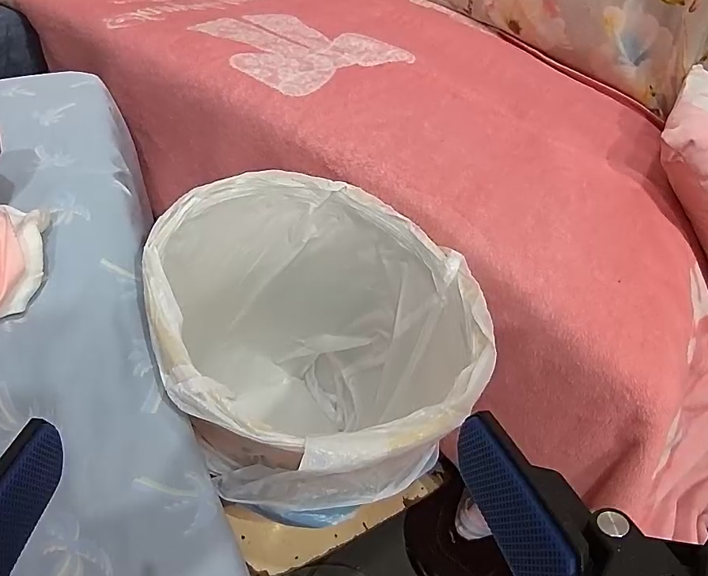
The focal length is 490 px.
- distance from camera to the bin located at (316, 312) (inches): 20
- the spot at (409, 433) camera depth (inches): 11
- the spot at (313, 41) observed depth (inches): 23
- nearer item, the spot at (66, 397) vs the spot at (107, 201): spot at (66, 397)
- the spot at (584, 488) camera distance (inches): 15
